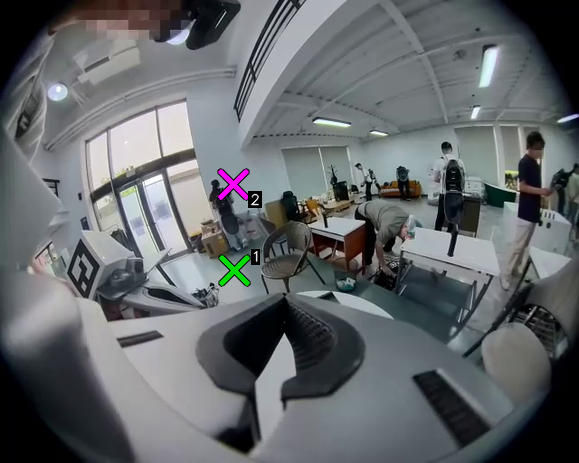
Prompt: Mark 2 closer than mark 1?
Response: nope

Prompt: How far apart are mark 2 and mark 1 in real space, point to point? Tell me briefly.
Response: Just about 2.39 meters.

